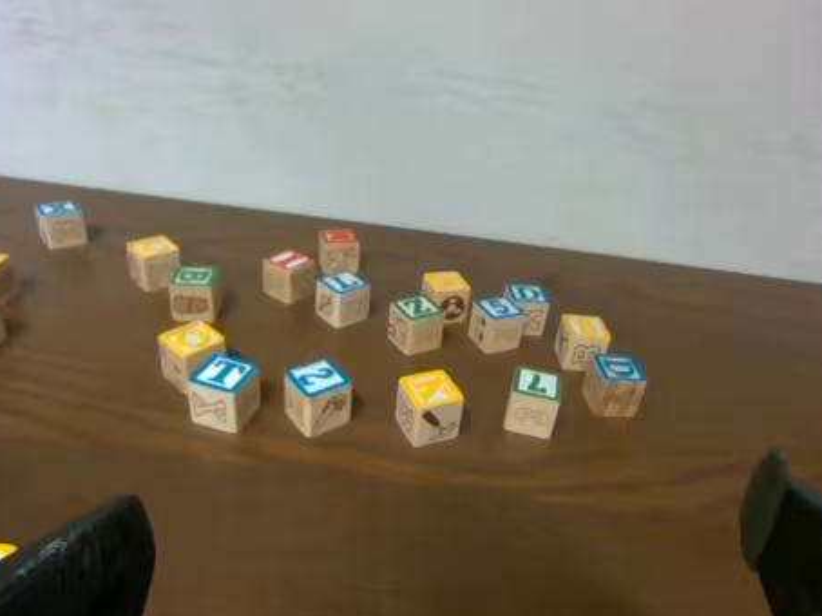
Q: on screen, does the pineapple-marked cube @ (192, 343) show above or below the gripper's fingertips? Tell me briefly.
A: In the camera image, the pineapple-marked cube @ (192, 343) is above the gripper's fingertips.
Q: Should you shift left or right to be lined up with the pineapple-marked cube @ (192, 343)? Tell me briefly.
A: Pretty sure it's left.
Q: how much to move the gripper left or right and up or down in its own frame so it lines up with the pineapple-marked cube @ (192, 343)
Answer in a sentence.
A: The gripper should go 5.9 in to the left and 3.4 in down.
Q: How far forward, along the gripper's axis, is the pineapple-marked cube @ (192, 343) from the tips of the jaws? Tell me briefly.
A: It's 9.5 in.
